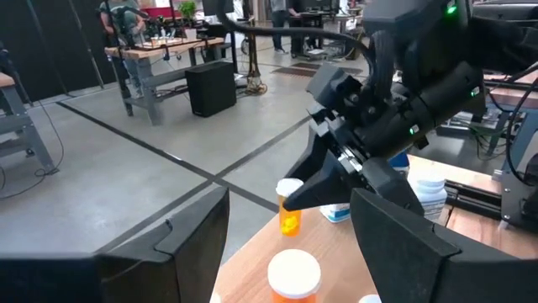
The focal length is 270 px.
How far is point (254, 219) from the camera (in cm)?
179.3
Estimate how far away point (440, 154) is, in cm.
226.6
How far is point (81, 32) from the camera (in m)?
3.886
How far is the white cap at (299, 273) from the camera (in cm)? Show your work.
Real span ≈ 4.5 cm
Opposite edges: (267, 273), (320, 273)
Span in pixels = 320 − 267 = 53 px
Depth = focal length × real span / span in pixels = 270 × 4.5 / 53 = 22.9 cm
